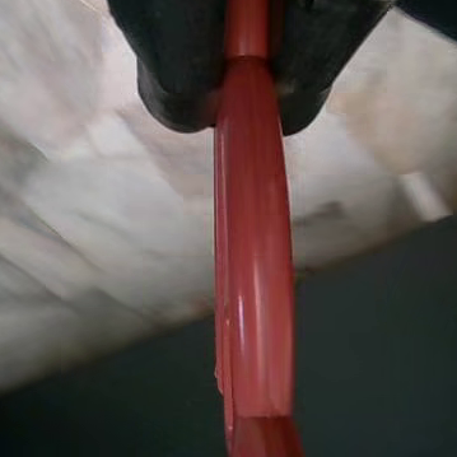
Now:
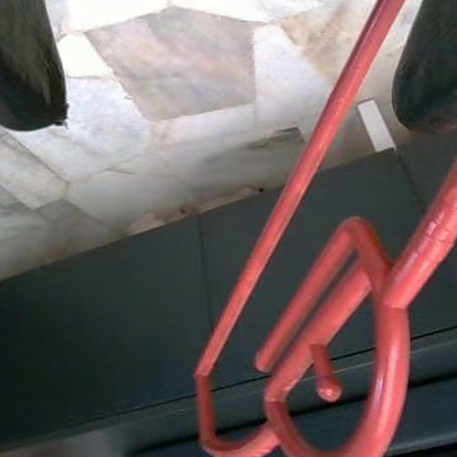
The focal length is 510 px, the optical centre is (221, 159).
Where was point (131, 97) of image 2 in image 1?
[165, 175]
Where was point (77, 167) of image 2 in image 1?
[108, 252]
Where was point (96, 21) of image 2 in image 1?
[128, 97]
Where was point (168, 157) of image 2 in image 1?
[204, 238]
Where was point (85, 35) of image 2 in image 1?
[117, 112]
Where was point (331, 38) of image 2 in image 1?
[369, 108]
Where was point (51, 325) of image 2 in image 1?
[81, 428]
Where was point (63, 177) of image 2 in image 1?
[94, 263]
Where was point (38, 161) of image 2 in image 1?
[70, 246]
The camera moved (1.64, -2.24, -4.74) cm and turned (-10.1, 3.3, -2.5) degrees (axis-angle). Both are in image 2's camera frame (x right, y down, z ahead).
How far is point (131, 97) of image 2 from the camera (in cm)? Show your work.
Match in image 1: (165, 175)
Lens distortion: small
Corrected for the turn = (165, 175) rotated by (10.1, -3.3, 2.5) degrees = (136, 81)
Disparity in y = 81 - 97 = -16 px
Pixels from centre = 81 - 159 = -78 px
Depth = (focal length * move down - pixels from centre * move ahead) / disparity = (510 * (-2.24) - (-78) * (-4.74)) / (-16) = (-1142.4 - 369.72) / (-16) = -1512.12 / (-16) = 94.5 cm
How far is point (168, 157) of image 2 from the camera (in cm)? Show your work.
Match in image 1: (204, 238)
Lens distortion: small
Corrected for the turn = (204, 238) rotated by (10.1, -3.3, 2.5) degrees = (173, 146)
Disparity in y = 146 - 157 = -11 px
Pixels from centre = 146 - 159 = -13 px
Depth = (focal length * move down - pixels from centre * move ahead) / disparity = (510 * (-2.24) - (-13) * (-4.74)) / (-11) = (-1142.4 - 61.62) / (-11) = -1204.02 / (-11) = 109.5 cm
